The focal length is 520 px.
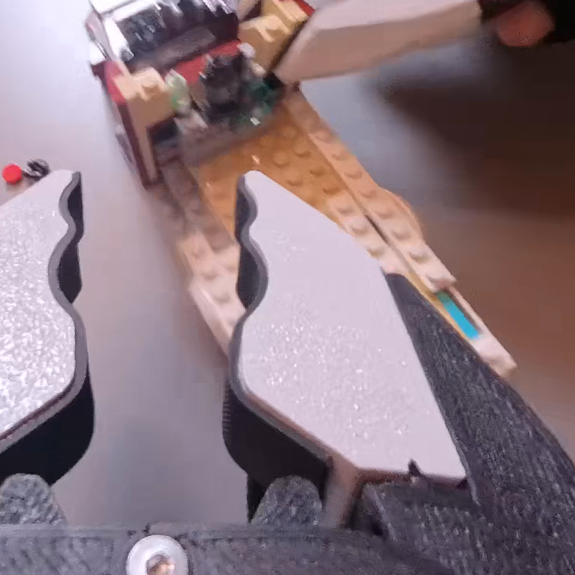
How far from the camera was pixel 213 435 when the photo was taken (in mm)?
166

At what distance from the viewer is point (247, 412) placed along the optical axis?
0.244 feet

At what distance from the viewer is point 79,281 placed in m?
0.104

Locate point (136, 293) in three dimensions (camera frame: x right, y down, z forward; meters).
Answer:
(-0.055, 0.001, 0.176)

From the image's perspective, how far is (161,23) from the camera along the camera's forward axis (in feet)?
0.484

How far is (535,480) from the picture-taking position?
0.245 ft

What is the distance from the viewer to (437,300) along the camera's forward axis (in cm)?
17.0

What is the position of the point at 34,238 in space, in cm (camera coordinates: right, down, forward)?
(-4.9, -1.0, 9.1)

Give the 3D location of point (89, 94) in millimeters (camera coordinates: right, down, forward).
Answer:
(-86, -83, 199)

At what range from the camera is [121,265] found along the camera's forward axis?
17.9 centimetres

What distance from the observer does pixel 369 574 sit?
5.7 cm

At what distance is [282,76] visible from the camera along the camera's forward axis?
0.517 feet
